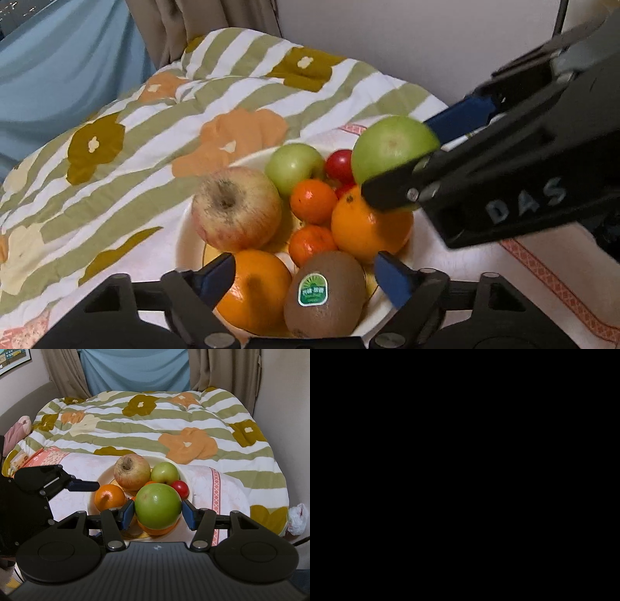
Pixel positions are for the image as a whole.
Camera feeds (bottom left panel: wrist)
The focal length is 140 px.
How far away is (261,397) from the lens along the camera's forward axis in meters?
0.872

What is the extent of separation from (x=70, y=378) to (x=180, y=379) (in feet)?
3.904

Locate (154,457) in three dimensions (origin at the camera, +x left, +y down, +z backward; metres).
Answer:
(0.005, -0.023, -0.319)

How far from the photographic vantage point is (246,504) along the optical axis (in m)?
0.233

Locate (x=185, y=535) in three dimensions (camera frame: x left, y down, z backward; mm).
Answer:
(-49, 117, -231)

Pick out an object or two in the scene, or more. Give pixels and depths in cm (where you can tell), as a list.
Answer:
- white bag [297, 517]
- plate [104, 475]: 30.5 cm
- pink-patterned white cloth [228, 492]: 27.1 cm
- large green apple [158, 506]: 12.5 cm
- striped flower quilt [155, 427]: 77.1 cm

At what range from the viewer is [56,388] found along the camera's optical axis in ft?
3.974

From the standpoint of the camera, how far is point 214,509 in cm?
25.6

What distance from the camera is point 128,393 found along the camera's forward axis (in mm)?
1027

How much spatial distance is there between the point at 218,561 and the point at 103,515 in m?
0.074

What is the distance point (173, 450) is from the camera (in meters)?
0.642

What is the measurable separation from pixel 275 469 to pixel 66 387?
1.977 metres

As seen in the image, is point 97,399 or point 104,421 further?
point 97,399

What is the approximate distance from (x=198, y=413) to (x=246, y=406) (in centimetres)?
72.4

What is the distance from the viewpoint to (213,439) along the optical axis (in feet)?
2.091

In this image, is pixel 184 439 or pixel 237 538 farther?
pixel 184 439

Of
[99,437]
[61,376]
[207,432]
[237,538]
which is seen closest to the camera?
[237,538]

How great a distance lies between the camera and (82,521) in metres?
0.075
